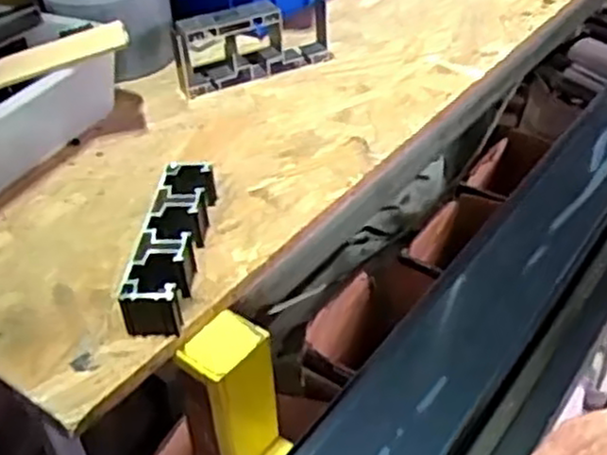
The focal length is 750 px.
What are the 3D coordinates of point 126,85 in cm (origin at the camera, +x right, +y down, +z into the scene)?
(-16.4, -13.2, 69.3)

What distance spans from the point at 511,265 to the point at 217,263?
185mm

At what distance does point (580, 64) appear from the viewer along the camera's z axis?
1.46 m

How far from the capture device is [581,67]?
1.46m

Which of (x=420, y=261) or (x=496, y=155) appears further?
(x=496, y=155)

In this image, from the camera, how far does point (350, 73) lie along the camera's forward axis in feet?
2.25

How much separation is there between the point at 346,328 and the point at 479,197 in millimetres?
332

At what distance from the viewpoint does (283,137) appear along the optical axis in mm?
599

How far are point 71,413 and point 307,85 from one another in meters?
0.38

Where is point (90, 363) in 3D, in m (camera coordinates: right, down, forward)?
(-0.120, 0.076, 0.423)

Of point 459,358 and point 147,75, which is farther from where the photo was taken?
point 147,75

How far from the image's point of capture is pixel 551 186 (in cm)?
52.1

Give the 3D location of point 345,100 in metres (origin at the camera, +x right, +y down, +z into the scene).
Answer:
(0.036, -0.109, 0.644)

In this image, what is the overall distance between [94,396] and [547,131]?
4.278ft

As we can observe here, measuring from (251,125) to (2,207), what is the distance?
0.20 metres

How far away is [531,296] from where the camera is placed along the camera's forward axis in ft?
1.46

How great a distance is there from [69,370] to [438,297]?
214 millimetres

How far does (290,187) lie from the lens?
0.55 metres

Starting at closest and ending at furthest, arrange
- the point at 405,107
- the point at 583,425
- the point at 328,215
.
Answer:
1. the point at 583,425
2. the point at 328,215
3. the point at 405,107

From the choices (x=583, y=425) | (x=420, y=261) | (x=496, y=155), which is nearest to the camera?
(x=583, y=425)

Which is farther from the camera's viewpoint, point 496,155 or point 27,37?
point 496,155

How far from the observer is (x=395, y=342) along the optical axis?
416 millimetres

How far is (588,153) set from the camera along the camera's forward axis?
0.55 m
